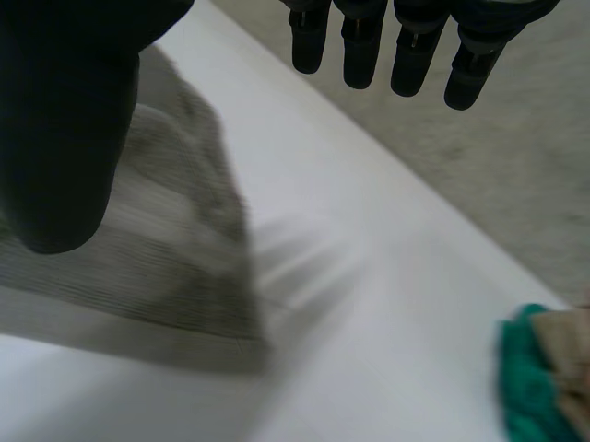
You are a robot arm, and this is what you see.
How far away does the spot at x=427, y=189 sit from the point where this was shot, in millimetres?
I'd estimate 642mm.
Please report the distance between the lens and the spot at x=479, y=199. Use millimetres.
Close to 621mm.
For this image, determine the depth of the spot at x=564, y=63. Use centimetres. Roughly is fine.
Estimated at 52cm.
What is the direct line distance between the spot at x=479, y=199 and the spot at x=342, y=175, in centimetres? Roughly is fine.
It's about 30cm.
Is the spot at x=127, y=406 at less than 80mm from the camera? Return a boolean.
False
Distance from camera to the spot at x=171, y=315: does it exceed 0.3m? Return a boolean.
False
